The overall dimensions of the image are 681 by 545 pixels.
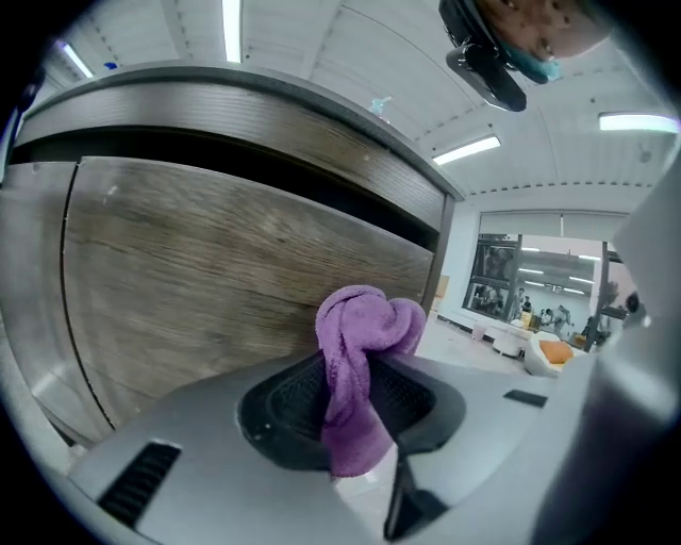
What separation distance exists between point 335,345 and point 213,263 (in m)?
0.092

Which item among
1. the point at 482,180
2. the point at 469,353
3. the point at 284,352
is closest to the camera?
the point at 284,352

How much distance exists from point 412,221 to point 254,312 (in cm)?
15.7

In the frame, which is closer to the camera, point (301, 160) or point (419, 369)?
point (419, 369)

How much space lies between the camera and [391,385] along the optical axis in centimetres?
7.1

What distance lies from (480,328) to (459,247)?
178.8cm

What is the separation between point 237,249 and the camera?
0.299ft

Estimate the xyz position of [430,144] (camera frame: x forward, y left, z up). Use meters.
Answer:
(1.961, -1.367, 1.999)

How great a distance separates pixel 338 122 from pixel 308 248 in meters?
0.102

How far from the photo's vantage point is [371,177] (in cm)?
11.7

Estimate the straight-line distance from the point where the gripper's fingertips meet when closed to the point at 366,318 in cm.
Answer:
3.1

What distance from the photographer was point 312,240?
0.109 m

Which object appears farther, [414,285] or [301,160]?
[414,285]

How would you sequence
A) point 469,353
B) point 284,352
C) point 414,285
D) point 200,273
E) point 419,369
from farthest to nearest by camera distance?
point 469,353
point 414,285
point 284,352
point 200,273
point 419,369

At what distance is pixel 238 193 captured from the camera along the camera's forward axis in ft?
0.280

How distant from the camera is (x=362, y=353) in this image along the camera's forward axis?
3.35 inches

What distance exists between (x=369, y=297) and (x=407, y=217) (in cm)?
9.0

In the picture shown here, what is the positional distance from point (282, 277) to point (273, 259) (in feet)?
0.044

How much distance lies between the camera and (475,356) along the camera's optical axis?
1507 mm

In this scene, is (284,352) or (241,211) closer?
(241,211)

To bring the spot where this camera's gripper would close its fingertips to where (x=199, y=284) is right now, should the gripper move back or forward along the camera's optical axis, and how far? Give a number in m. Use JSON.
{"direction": "back", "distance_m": 0.026}

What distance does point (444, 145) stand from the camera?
6.129ft

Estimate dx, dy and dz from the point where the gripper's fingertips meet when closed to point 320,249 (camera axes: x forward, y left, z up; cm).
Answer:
(0.3, 2.4, 6.8)

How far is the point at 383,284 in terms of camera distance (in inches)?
5.48

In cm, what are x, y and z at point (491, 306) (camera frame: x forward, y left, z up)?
(251.7, -296.1, -71.7)

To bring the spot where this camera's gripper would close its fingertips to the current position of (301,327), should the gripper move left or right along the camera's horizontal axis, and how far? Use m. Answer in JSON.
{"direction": "left", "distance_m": 0.040}

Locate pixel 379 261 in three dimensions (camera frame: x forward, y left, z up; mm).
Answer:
(133, -30, 8)
